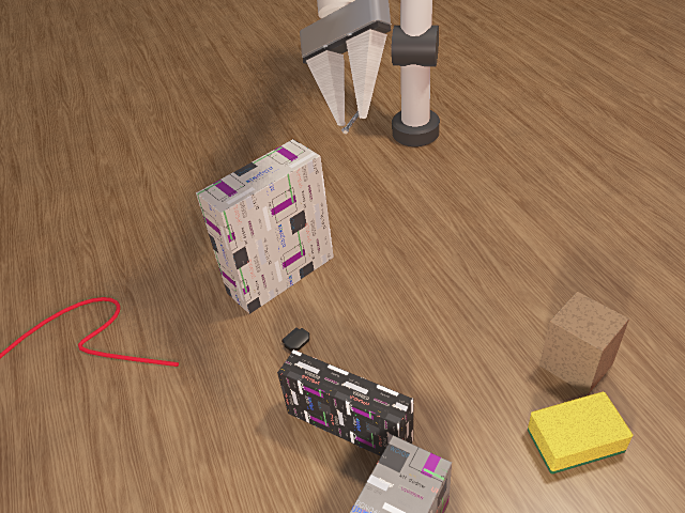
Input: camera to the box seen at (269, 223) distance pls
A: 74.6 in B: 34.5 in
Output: B
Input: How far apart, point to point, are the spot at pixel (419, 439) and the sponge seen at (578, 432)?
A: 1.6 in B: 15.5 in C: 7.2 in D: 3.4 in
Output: C
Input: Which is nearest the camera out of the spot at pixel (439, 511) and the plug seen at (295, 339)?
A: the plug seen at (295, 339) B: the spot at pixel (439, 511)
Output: B
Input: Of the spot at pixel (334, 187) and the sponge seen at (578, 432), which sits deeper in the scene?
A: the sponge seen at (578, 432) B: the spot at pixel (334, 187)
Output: B
